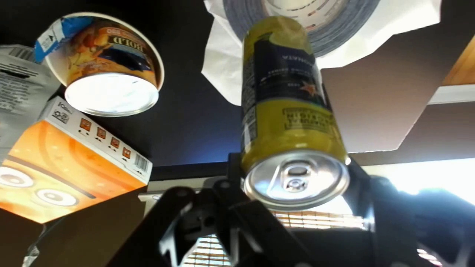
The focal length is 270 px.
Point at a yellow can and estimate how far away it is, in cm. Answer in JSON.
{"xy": [294, 152], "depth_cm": 12.8}
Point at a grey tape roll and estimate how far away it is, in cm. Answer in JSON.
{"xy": [245, 11], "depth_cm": 26.8}
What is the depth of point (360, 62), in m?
0.37
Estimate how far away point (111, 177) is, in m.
0.47
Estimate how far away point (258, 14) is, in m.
0.27
